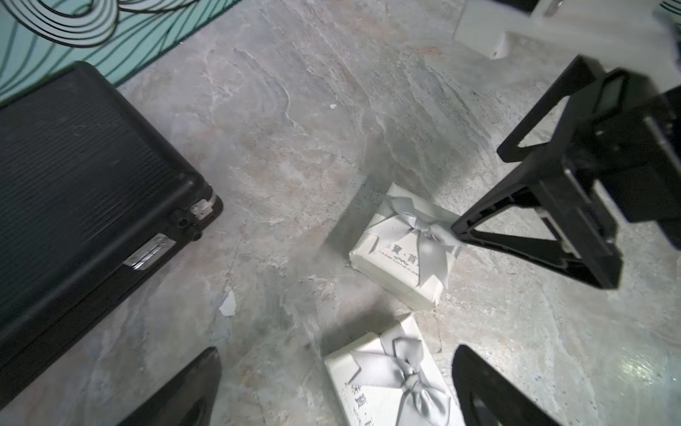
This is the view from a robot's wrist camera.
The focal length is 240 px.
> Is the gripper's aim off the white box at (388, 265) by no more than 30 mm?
No
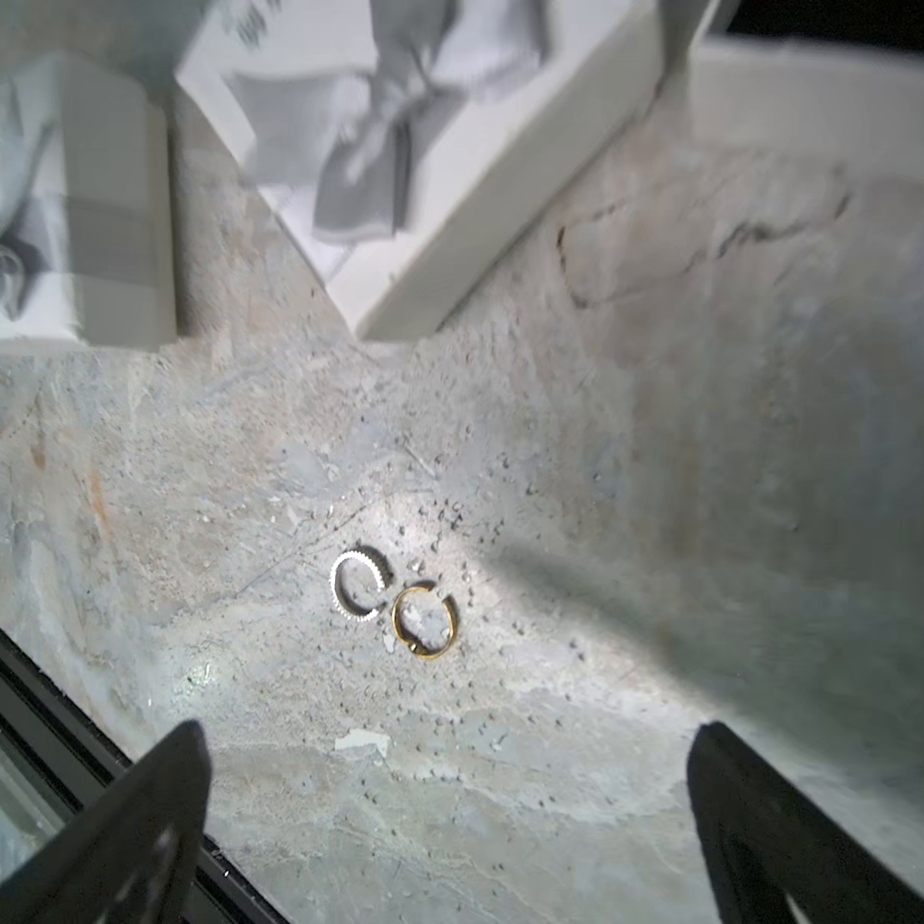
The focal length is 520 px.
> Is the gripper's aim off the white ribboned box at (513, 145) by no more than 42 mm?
No
